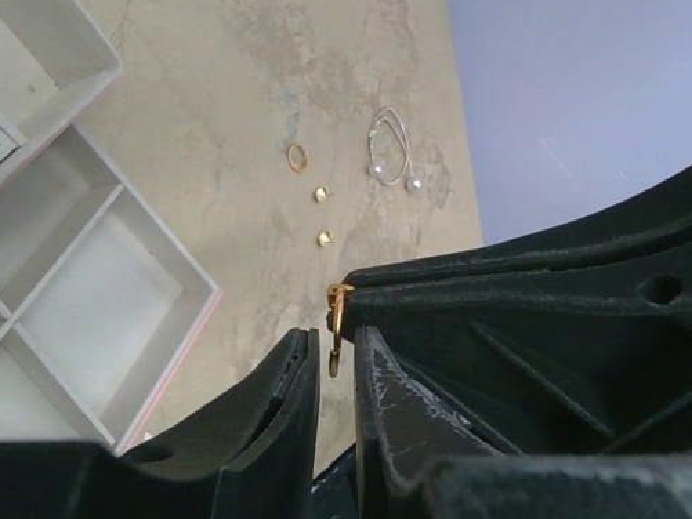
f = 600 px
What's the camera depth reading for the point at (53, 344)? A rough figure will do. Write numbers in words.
Twenty-nine centimetres.

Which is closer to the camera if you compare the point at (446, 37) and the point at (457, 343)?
The point at (457, 343).

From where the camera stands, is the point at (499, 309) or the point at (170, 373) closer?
The point at (499, 309).

